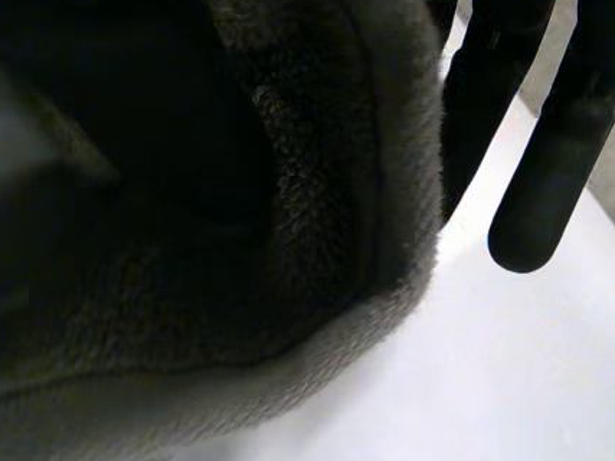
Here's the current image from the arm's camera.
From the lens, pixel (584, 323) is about thirty-seven centimetres away.
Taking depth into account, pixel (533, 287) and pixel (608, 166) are thirty centimetres apart.
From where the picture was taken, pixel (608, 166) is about fifty-eight centimetres away.
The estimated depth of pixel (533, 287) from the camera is thirty-five centimetres.
